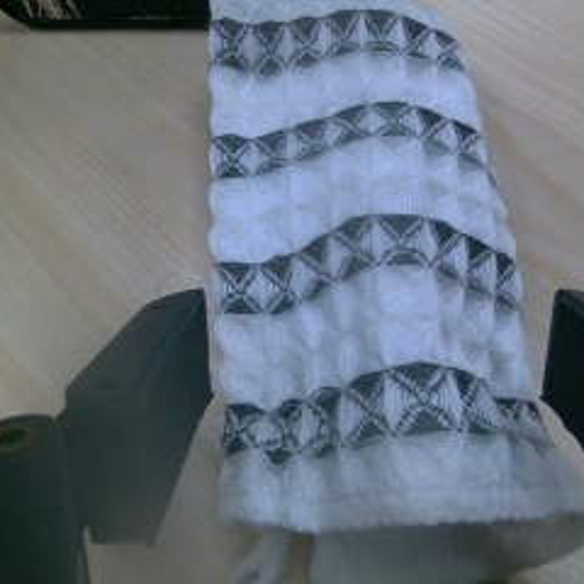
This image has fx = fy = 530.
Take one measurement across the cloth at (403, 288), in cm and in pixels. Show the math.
Real size ≈ 6.9 cm
Edges: (219, 296), (519, 284)
Apparent size = √((519 - 219)² + (296 - 284)²) = 300 px
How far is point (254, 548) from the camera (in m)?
0.11
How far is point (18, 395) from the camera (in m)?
0.13
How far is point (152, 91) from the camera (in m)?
0.18
